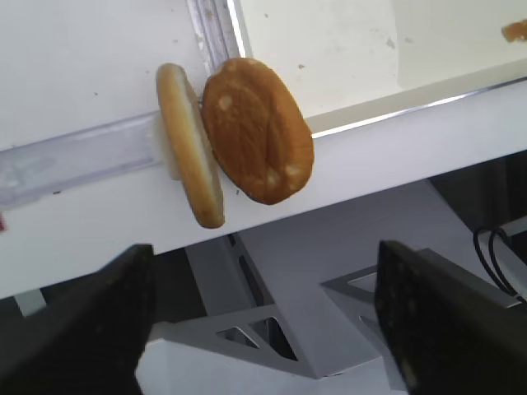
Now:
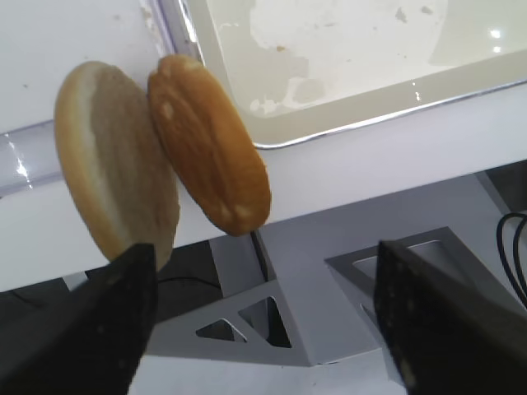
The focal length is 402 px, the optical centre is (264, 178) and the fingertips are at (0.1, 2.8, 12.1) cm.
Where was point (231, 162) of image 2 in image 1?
[287, 126]
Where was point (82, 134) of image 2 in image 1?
[182, 101]
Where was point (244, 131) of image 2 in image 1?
[295, 104]
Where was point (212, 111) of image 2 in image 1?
[273, 90]
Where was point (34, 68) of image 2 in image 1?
[106, 81]
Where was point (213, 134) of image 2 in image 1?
[273, 106]
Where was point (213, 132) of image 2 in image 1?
[273, 105]
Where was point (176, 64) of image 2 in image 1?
[241, 61]
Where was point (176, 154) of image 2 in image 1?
[225, 141]
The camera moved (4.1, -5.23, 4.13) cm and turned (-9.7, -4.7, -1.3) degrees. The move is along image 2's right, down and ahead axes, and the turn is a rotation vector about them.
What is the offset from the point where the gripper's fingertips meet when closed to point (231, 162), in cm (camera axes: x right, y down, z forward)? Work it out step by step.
Match in image 1: (287, 126)
Lens distortion: small
With the camera's turn undone = (287, 126) rotated by (9.7, 4.7, 1.3) degrees = (324, 55)
Disparity in y = 55 − 162 = -107 px
Pixels from centre = 55 − 178 = -123 px
Depth = (focal length × move down − pixels from centre × move ahead) ÷ disparity = (402 × (-5.23) − (-123) × 4.13) ÷ (-107) = (-2102.46 − (-507.99)) ÷ (-107) = -1594.47 ÷ (-107) = 14.9 cm
Right of the camera = (x − centre x) × depth ÷ focal length = (231 − 264) × 14.9 ÷ 402 = -1.2 cm
Down from the camera = (y − centre y) × depth ÷ focal length = (162 − 178) × 14.9 ÷ 402 = -0.6 cm
Offset = (right, down, depth) − fingertips = (-1.2, -0.6, 14.9) − (0.1, 2.8, 12.1) = (-1.3, -3.4, 2.8) cm
Would the fingertips close on that exact spot? no
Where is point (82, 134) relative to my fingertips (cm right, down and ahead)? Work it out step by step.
Match in image 1: (182, 101)
Lens distortion: small
With the camera's turn undone = (182, 101) rotated by (9.7, 4.7, 1.3) degrees = (215, 27)
Disparity in x = 215 − 82 = 133 px
Pixels from centre = 215 − 264 = -49 px
Depth = (focal length × move right − pixels from centre × move ahead) ÷ disparity = (402 × 4.1 − (-49) × 4.13) ÷ 133 = (1648.2 − (-202.37)) ÷ 133 = 1850.57 ÷ 133 = 13.9 cm
Right of the camera = (x − centre x) × depth ÷ focal length = (82 − 264) × 13.9 ÷ 402 = -6.3 cm
Down from the camera = (y − centre y) × depth ÷ focal length = (134 − 178) × 13.9 ÷ 402 = -1.5 cm
Offset = (right, down, depth) − fingertips = (-6.3, -1.5, 13.9) − (0.1, 2.8, 12.1) = (-6.4, -4.3, 1.8) cm
Would the fingertips close on that exact spot? no
